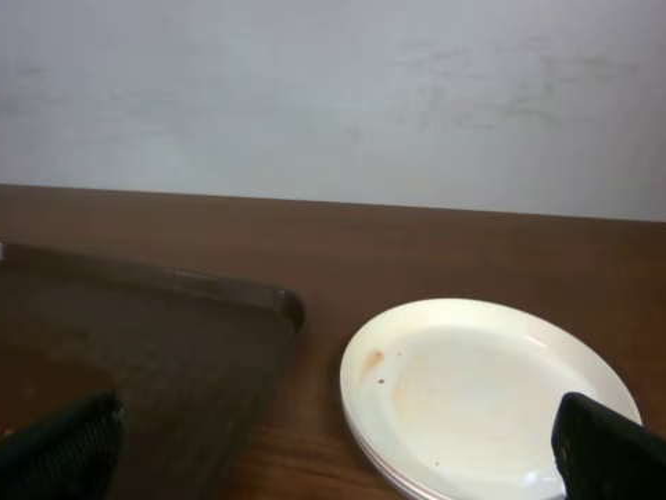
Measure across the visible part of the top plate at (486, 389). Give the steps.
True size: about 18.4 cm
Opposite edges: (342, 399), (633, 399)
Size in the image = 633 - 342 = 291 px
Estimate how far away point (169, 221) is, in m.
0.59
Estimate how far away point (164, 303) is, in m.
0.42
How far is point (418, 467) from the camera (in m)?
0.26
